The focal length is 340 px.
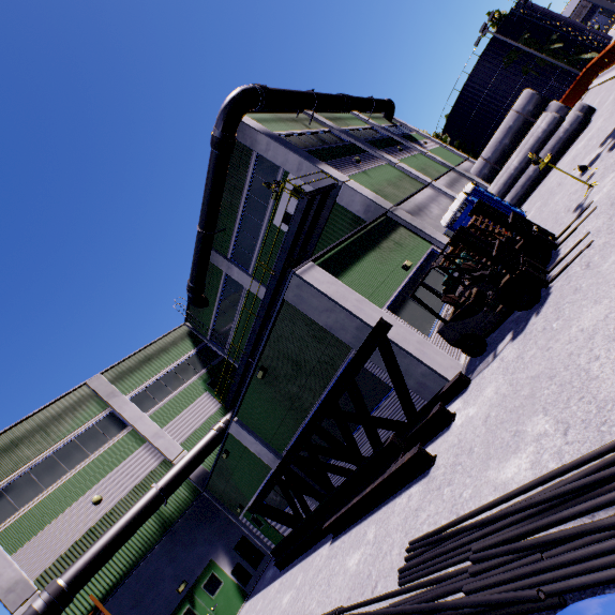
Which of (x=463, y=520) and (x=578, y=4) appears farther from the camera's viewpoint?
(x=578, y=4)

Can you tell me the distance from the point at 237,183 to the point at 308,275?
1212cm

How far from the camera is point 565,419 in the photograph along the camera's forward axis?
12.9ft

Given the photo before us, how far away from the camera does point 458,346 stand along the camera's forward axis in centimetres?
863

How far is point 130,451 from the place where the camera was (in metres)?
19.6

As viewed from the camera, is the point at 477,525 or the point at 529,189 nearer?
the point at 477,525

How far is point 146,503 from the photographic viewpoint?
1693cm

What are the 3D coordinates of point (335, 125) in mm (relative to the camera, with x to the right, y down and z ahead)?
(1953, -12429, 23490)

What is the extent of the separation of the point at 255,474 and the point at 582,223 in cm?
1519

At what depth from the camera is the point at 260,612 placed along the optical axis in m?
12.0

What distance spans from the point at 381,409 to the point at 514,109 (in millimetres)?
22771

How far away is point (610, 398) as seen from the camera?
3521 millimetres

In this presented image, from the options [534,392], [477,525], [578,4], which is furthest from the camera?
[578,4]

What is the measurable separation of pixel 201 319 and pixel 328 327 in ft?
62.2

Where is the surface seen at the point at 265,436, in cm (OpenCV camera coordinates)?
(-172, 525, 1396)

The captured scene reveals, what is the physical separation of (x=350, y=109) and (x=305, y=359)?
22.4 meters

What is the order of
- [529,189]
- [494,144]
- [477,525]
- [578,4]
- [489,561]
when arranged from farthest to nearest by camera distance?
[578,4]
[494,144]
[529,189]
[477,525]
[489,561]

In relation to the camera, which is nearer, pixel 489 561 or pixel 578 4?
pixel 489 561

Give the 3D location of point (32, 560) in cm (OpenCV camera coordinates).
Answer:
(-1213, 1119, 1521)

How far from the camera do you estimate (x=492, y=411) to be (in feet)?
18.9

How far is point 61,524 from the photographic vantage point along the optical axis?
16402 millimetres

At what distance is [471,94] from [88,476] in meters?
57.8

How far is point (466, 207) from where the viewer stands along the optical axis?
14.6m
